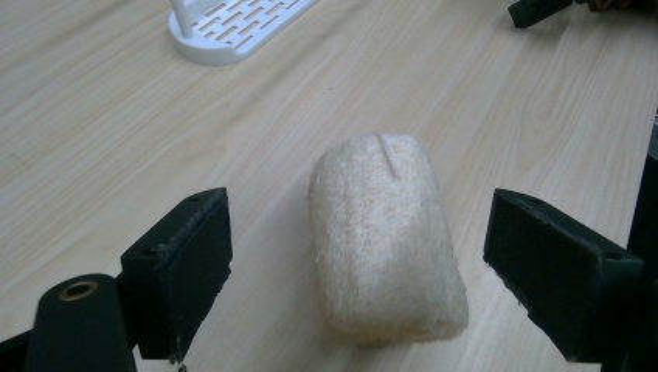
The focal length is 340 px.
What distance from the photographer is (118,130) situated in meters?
0.21

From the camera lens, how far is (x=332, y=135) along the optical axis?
222 mm

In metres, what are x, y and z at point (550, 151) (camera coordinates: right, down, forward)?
(0.151, -0.023, 0.226)

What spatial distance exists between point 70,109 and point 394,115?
0.714 feet

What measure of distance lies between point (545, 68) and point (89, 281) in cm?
31.8

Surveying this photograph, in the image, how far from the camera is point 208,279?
0.266 ft

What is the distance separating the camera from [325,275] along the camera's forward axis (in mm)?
130

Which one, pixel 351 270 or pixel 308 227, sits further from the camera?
pixel 308 227

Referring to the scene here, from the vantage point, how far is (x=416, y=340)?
130 millimetres

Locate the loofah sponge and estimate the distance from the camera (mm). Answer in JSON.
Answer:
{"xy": [384, 236], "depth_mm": 128}

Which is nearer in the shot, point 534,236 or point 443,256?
point 534,236

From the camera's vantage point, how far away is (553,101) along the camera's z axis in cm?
24.8

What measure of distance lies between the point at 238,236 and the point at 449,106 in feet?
0.56

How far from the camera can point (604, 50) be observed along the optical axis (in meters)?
0.28

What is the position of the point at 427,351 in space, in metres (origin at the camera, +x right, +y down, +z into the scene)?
(0.049, 0.081, 0.164)

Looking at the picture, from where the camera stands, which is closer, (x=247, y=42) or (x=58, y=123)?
(x=58, y=123)

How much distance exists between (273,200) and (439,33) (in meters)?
0.20

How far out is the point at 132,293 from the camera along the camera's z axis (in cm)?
6.4
